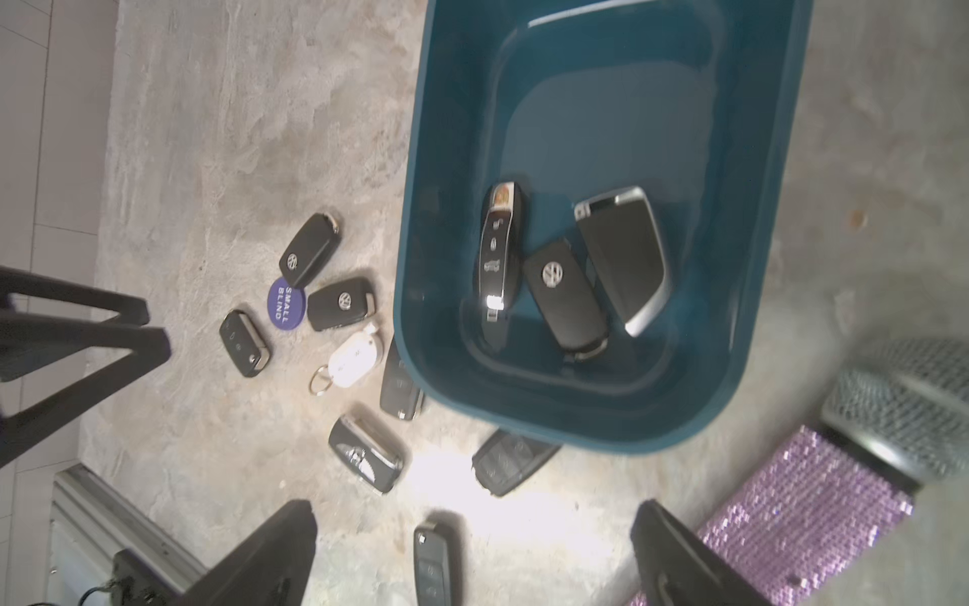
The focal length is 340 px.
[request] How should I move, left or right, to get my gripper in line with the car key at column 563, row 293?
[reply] Right.
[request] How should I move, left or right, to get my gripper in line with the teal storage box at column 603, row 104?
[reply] Right.
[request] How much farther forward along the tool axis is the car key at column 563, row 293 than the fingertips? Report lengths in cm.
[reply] About 13.1 cm.
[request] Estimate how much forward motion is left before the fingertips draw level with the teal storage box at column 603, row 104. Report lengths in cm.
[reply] About 18.6 cm.
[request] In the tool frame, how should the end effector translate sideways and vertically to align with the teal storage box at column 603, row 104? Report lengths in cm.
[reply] Right: 8.1 cm and up: 10.4 cm.
